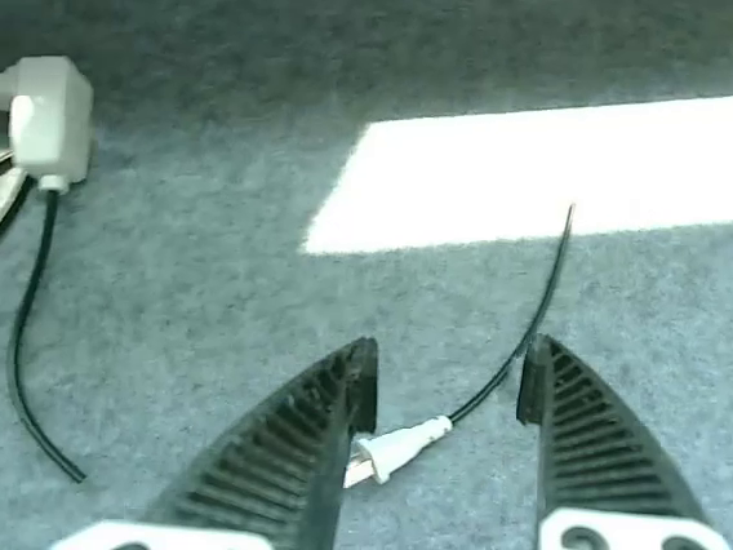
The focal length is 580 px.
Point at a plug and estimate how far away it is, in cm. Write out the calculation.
Location: (49, 120)
Edges: (46, 57), (46, 189)
Span in the image = 189 - 57 = 132 px
True span ~ 5.6 cm
Depth = focal length * true span / span in the image = 580 * 5.6 / 132 = 24.6 cm
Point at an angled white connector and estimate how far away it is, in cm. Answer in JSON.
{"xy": [380, 456], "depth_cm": 23.3}
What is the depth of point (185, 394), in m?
0.249
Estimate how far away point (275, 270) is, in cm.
26.7
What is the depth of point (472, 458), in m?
0.256
